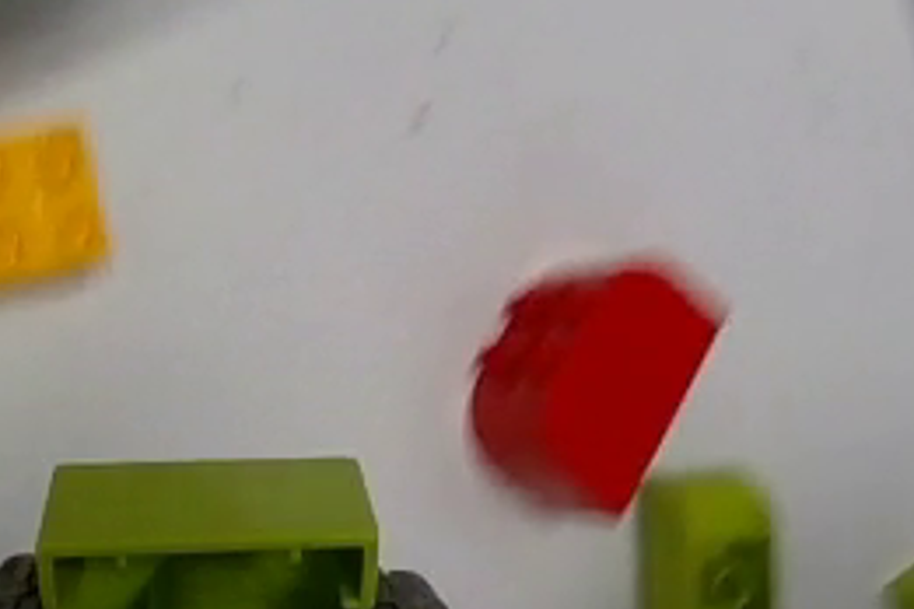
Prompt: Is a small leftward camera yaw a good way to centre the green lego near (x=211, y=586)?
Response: Yes

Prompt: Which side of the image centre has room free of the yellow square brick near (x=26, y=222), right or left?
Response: Right

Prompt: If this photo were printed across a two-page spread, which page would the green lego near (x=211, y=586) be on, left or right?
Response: Left

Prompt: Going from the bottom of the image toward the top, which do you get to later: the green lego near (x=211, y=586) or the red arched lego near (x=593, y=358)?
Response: The red arched lego

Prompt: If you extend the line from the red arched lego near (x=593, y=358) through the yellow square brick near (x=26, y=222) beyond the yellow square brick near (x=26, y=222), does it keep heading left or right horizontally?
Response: Left

